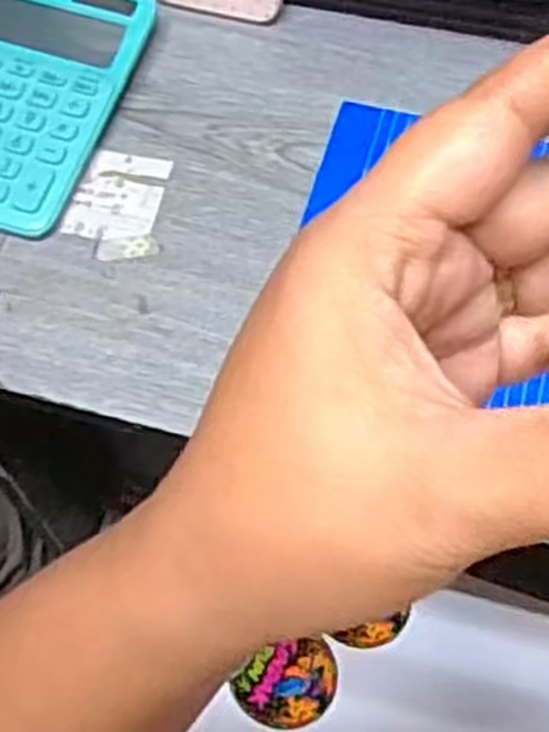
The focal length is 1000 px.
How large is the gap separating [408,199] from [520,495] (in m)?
0.053

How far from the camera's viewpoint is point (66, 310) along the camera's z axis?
0.454m

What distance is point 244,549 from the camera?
0.608ft

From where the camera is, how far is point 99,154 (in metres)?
0.488

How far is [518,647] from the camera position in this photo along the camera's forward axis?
553 millimetres

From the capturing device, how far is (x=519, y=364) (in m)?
0.217

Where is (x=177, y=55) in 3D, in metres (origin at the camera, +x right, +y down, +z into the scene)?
(-0.052, -0.164, 0.515)

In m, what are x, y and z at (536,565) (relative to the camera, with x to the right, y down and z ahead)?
(0.145, 0.110, 0.571)

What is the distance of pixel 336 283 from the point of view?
17.7 centimetres

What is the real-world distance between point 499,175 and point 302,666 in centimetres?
43.1

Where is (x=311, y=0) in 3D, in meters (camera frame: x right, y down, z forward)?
(0.019, -0.193, 0.515)

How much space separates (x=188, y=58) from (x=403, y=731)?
0.370 meters

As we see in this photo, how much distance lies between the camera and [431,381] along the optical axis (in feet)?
0.582

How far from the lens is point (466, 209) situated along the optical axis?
17.6cm

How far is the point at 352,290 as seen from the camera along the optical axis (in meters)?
0.176

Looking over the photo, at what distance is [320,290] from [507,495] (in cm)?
4.8

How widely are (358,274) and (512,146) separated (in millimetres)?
34
